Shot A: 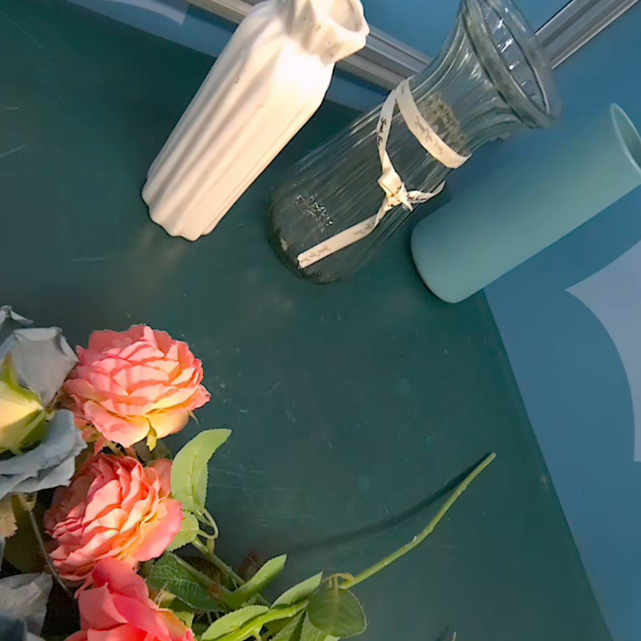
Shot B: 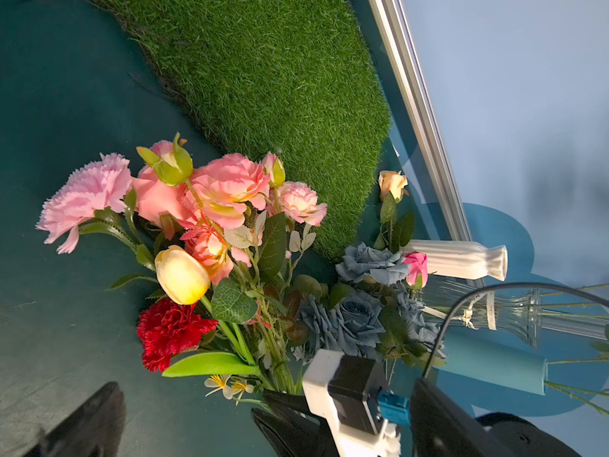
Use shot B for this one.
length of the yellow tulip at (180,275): 4.3 centimetres
